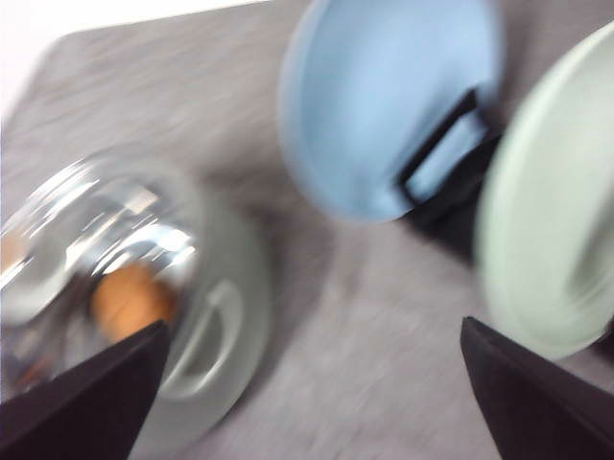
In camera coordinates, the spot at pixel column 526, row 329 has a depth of 27cm.
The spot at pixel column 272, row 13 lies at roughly 62cm from the camera.
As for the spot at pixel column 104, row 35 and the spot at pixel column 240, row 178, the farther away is the spot at pixel column 104, row 35.
